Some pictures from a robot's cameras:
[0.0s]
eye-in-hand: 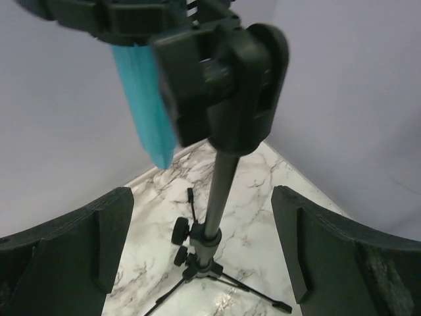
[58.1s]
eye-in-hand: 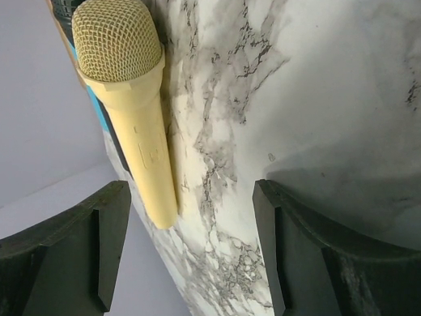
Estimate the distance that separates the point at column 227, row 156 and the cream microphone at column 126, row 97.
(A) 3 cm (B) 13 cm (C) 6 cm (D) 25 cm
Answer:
(C) 6 cm
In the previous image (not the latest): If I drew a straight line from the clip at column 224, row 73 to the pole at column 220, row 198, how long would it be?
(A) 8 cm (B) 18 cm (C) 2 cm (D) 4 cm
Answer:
(A) 8 cm
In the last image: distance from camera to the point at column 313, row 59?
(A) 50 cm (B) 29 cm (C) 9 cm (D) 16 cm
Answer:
(C) 9 cm
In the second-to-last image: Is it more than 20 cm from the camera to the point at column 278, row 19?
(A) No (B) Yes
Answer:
(B) Yes
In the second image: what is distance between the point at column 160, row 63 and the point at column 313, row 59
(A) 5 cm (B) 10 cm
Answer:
(B) 10 cm
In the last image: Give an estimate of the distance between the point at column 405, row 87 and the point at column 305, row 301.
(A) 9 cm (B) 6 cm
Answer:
(B) 6 cm
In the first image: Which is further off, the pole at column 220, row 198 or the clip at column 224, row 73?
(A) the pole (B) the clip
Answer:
(A) the pole
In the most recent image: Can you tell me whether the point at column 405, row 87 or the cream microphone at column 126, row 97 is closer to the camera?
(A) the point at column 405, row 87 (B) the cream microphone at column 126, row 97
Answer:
(A) the point at column 405, row 87
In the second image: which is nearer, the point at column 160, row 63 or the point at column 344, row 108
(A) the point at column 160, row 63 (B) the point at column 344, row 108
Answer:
(B) the point at column 344, row 108
